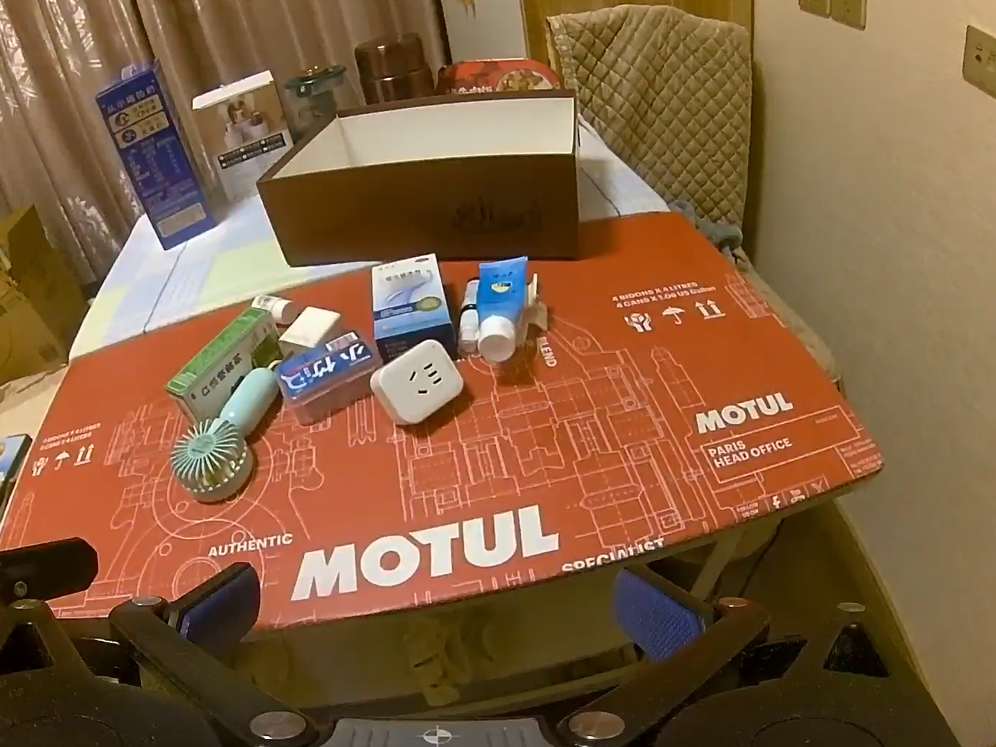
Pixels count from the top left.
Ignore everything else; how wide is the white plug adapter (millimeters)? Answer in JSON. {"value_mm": 63}
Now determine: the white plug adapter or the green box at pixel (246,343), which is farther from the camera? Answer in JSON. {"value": "green box"}
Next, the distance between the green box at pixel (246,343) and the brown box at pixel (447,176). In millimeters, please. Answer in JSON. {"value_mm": 249}
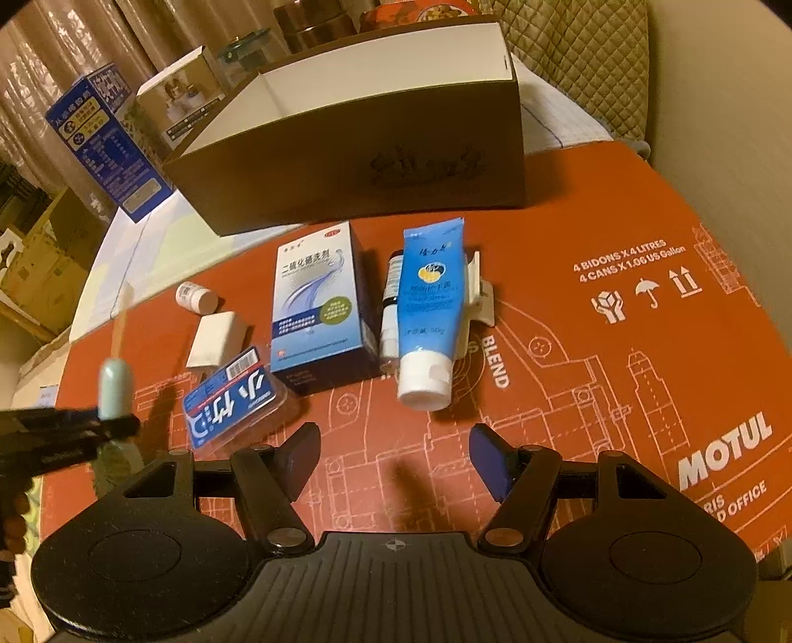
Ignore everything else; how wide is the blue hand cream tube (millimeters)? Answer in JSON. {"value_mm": 38}
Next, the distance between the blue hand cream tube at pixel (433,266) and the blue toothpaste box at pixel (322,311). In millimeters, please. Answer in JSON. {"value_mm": 78}
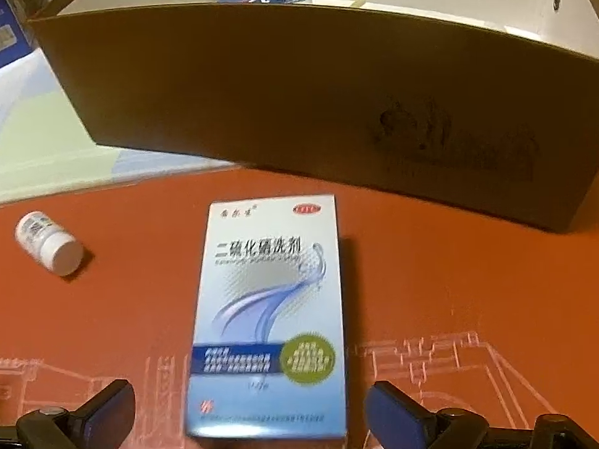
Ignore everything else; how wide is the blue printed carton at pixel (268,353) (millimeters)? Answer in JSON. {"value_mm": 63}
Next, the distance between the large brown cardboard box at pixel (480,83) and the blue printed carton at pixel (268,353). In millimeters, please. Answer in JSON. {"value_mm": 153}
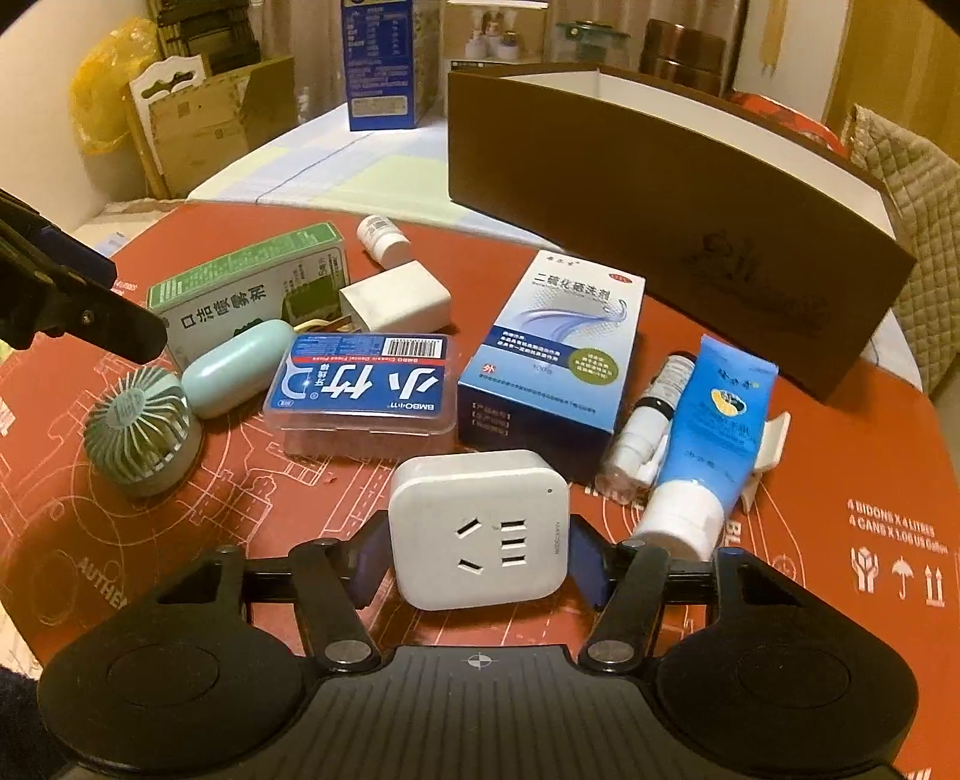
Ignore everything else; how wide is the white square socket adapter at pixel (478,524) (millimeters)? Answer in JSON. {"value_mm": 51}
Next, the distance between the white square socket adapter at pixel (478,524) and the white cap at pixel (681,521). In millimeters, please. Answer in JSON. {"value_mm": 64}
